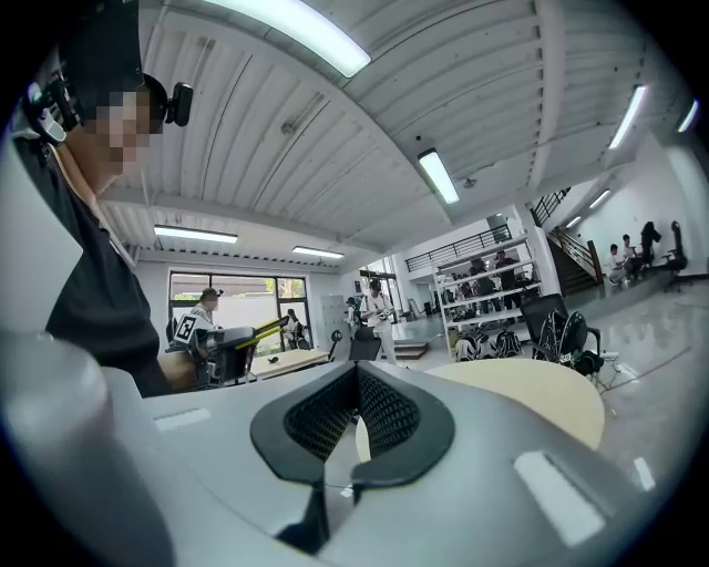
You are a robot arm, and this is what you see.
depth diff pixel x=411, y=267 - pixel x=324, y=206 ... 3.83 meters.
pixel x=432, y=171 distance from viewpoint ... 1.53 meters.
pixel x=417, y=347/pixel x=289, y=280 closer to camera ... Pixel x=417, y=347.
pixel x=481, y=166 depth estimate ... 1.87 meters.
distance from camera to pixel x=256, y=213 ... 2.22 meters.
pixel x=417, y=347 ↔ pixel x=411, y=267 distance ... 3.44 meters.
